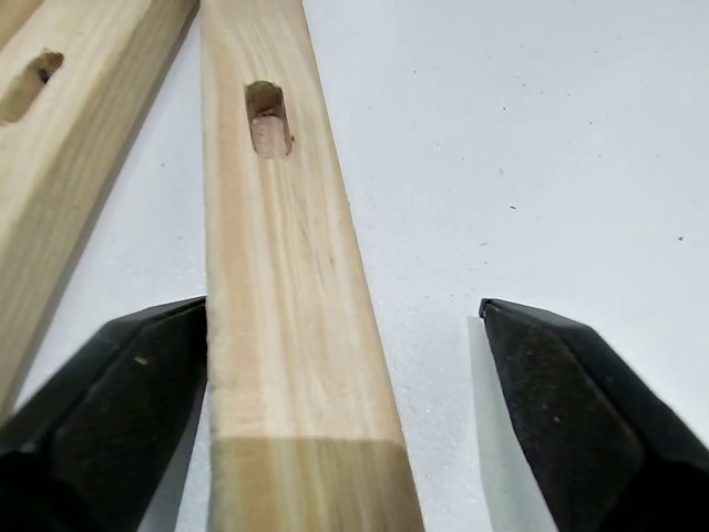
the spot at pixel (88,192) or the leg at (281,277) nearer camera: The leg at (281,277).
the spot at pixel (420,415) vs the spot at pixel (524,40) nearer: The spot at pixel (420,415).
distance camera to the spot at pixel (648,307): 11cm.
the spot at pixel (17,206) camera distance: 9cm.
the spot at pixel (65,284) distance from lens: 10cm.
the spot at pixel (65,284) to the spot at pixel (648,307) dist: 18cm.
